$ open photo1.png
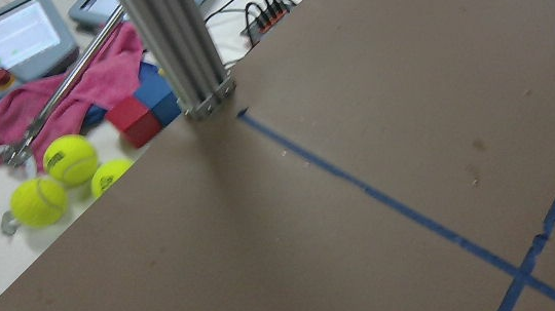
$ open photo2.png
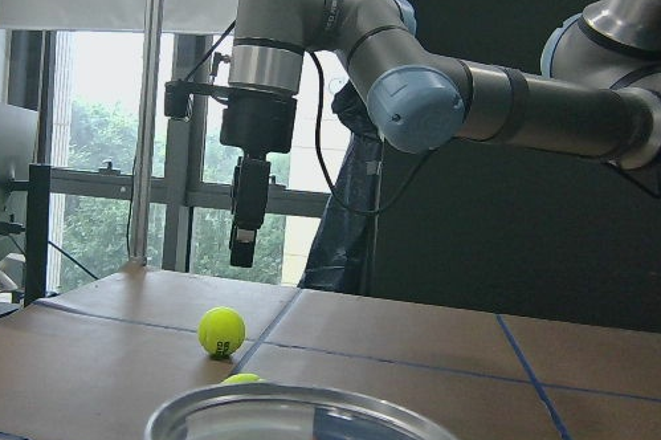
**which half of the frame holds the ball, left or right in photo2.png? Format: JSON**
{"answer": "left"}

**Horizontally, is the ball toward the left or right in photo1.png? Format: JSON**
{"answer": "left"}

